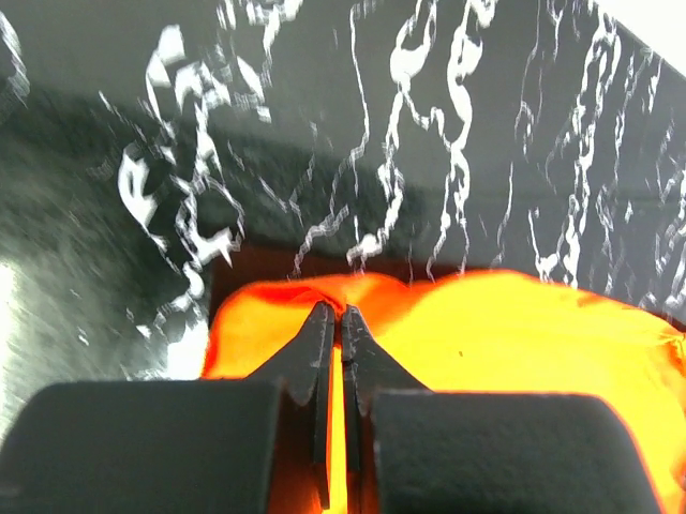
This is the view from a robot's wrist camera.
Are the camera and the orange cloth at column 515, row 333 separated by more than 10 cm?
Yes.
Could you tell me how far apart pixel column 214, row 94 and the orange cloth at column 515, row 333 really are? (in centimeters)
Approx. 24.3 cm.
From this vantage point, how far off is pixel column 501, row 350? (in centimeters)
Approx. 28.8 cm.
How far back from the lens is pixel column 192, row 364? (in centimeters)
Approx. 18.8 cm.
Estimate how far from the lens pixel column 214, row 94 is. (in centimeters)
Approx. 17.6 cm.
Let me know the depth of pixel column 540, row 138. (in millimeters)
Approx. 286 mm.
